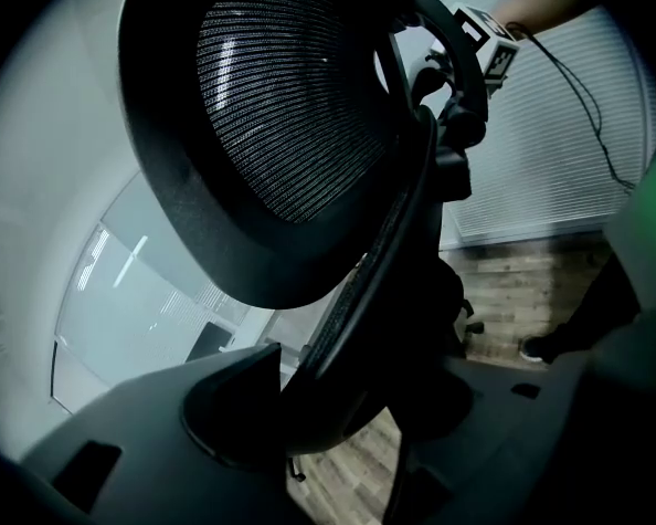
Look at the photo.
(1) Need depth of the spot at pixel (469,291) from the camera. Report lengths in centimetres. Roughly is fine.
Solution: 82
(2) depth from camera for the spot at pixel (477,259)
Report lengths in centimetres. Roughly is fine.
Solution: 89
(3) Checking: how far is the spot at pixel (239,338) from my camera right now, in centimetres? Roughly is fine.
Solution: 111
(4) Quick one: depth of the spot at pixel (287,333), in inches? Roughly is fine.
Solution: 61
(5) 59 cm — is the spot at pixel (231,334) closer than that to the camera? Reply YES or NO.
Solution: NO
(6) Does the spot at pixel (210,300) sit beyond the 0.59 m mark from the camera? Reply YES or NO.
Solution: YES
